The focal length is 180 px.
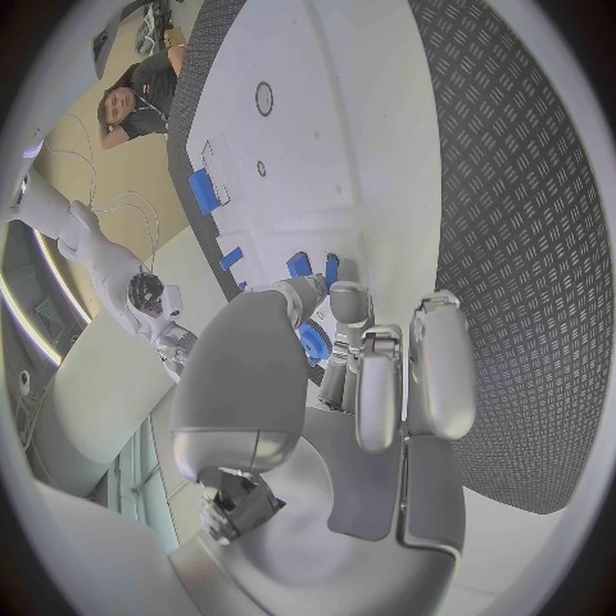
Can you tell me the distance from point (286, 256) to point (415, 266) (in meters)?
0.134

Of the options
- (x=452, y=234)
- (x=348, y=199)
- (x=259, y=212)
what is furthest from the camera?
(x=259, y=212)

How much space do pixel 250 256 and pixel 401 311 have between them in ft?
0.708

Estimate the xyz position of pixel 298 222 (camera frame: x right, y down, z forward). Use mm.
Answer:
(-13, -64, 153)

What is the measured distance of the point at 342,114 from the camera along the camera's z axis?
0.074 meters

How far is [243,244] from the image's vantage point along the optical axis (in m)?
0.247

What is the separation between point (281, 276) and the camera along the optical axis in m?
0.231

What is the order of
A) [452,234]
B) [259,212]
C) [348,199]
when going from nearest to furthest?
[452,234]
[348,199]
[259,212]

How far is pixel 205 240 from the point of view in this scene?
477mm

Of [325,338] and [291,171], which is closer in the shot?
[291,171]

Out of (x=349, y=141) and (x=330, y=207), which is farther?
(x=330, y=207)

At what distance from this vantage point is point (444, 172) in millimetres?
64

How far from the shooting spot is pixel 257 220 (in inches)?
7.90

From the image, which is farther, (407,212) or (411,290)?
(411,290)

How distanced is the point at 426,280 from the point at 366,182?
6.2 cm

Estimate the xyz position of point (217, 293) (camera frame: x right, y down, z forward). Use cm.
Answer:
(-92.0, -12.7, 155.5)

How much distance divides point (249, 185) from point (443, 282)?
0.660 ft

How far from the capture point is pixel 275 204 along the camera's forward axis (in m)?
0.153

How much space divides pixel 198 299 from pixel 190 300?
0.244 ft

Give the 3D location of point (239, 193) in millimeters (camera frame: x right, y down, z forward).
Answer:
(-90, -115, 187)

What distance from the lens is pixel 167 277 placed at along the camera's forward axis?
3.834ft

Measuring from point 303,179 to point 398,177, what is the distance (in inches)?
2.66

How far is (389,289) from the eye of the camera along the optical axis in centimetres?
12.3
